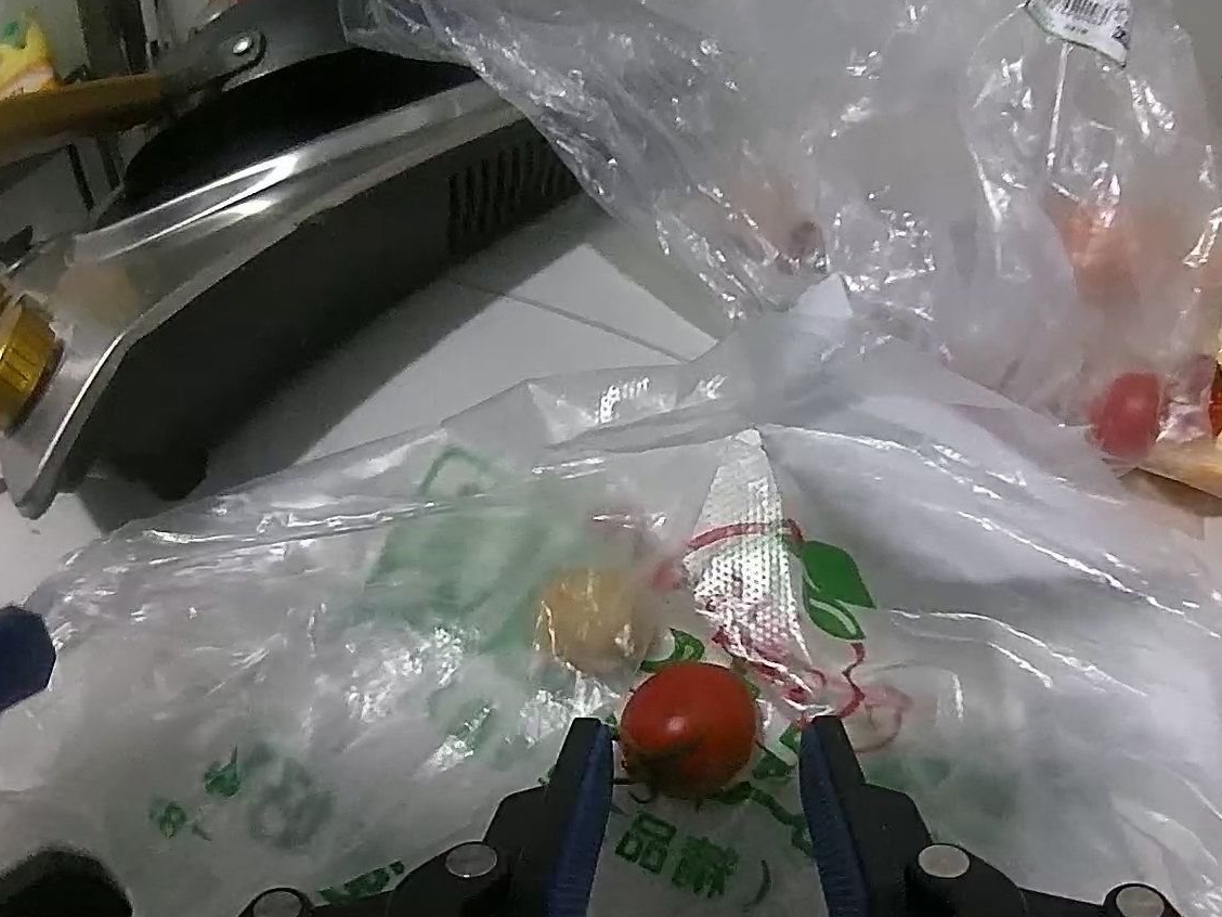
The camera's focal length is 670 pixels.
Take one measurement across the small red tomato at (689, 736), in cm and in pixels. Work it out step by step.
True size ≈ 2.7 cm
Endpoints: (689, 662), (689, 797)
Size in pixels = 797 - 662 = 135 px
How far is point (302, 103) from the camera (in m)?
0.213
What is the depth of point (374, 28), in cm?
21.8
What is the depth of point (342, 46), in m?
0.228
